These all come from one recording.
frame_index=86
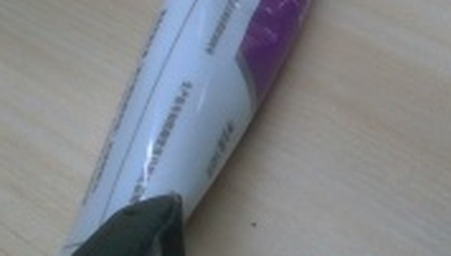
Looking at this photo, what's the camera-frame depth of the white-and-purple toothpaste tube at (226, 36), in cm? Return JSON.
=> {"result_cm": 14.5}
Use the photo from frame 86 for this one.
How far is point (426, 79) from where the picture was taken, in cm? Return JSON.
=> {"result_cm": 16.2}
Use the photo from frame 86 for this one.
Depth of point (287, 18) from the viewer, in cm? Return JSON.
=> {"result_cm": 16.0}
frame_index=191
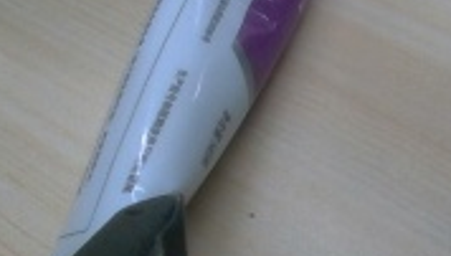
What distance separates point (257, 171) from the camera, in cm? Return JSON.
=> {"result_cm": 14.9}
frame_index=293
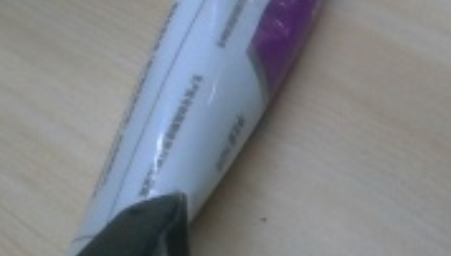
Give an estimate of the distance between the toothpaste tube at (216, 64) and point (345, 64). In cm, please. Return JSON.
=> {"result_cm": 5.0}
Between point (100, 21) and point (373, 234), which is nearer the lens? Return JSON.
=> {"result": "point (373, 234)"}
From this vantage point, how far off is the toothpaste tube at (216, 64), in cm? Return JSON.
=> {"result_cm": 13.6}
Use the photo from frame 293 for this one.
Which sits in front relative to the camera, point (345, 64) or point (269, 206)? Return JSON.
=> {"result": "point (269, 206)"}
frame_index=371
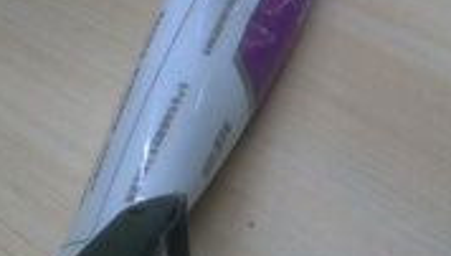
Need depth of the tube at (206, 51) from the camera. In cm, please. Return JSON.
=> {"result_cm": 14.1}
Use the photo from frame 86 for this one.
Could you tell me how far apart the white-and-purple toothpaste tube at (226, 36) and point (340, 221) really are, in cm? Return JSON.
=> {"result_cm": 5.6}
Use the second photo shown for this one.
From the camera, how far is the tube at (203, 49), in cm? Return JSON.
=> {"result_cm": 13.7}
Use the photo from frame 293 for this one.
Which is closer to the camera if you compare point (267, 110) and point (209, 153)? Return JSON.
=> {"result": "point (209, 153)"}
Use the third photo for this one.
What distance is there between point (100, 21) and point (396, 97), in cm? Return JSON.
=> {"result_cm": 9.8}
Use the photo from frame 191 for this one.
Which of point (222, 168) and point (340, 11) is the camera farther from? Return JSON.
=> {"result": "point (340, 11)"}
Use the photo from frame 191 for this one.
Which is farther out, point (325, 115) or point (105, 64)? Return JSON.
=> {"result": "point (105, 64)"}
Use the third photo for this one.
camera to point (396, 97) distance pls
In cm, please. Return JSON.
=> {"result_cm": 15.8}
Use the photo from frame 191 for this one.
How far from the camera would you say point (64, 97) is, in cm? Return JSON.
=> {"result_cm": 17.5}
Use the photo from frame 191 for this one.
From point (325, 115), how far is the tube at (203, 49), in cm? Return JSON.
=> {"result_cm": 4.1}
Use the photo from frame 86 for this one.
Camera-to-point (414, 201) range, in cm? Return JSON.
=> {"result_cm": 14.0}
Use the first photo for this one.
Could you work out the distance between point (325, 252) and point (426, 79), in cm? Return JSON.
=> {"result_cm": 6.4}
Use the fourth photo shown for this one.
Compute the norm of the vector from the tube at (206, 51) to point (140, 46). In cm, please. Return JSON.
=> {"result_cm": 5.3}
